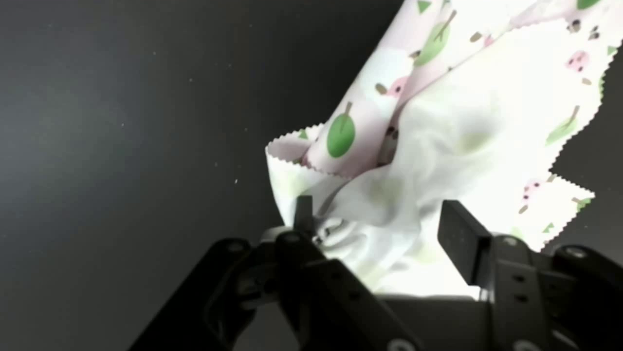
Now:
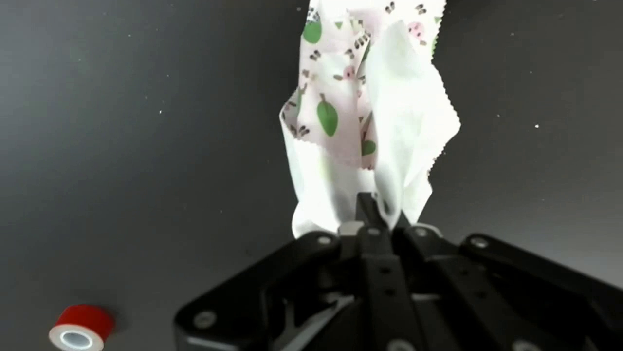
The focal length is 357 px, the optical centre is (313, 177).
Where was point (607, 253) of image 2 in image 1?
out of view
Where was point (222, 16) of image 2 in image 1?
[323, 31]
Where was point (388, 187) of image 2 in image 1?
moved
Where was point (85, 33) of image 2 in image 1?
[127, 86]
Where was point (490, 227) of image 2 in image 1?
out of view
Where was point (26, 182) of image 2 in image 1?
[61, 295]
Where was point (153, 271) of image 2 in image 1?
out of view
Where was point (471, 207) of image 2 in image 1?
out of view
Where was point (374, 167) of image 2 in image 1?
moved
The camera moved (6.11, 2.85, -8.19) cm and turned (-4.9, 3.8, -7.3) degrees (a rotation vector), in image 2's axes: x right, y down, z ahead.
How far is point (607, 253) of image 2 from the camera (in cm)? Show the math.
In image 1: out of view, so can't triangulate
Estimated depth: about 34.9 cm
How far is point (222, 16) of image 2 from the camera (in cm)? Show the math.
In image 1: (323, 31)
Lens distortion: small
With the camera's turn undone = (323, 31) rotated by (4.9, -3.8, 7.3) degrees = (320, -5)
Shift in x = 320 - 222 = 98 px
Pixels from centre = 320 - 313 = 7 px
Depth = (focal length * move right - pixels from centre * move ahead) / shift = (357 * 6.11 - 7 * (-8.19)) / 98 = (2181.27 - (-57.33)) / 98 = 2238.6 / 98 = 22.8 cm
